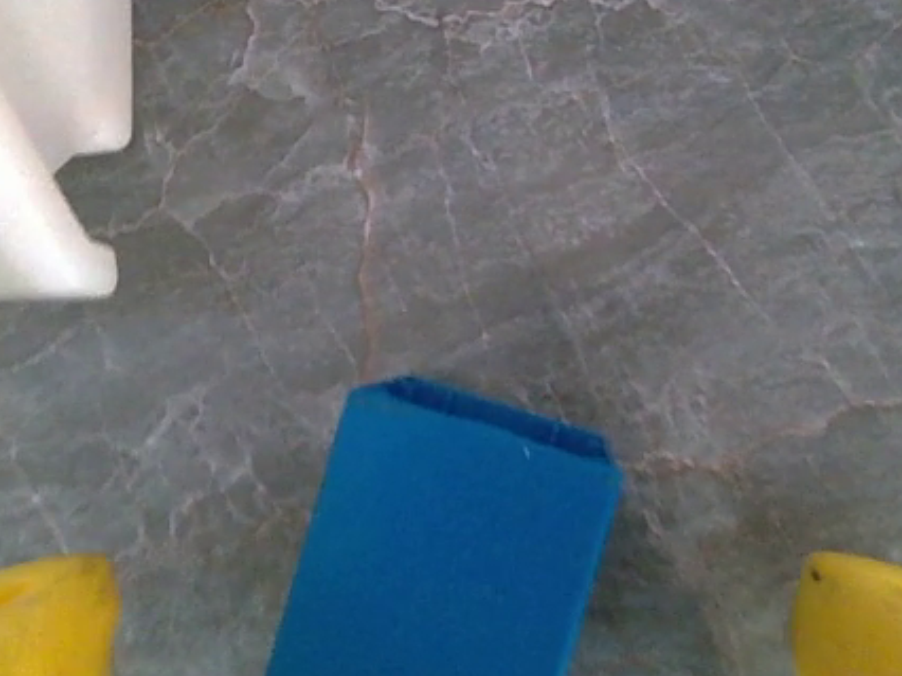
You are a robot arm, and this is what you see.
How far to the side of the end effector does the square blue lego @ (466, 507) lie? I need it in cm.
0.1 centimetres right.

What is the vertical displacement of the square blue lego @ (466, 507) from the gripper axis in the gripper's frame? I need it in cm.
1.0 centimetres up.

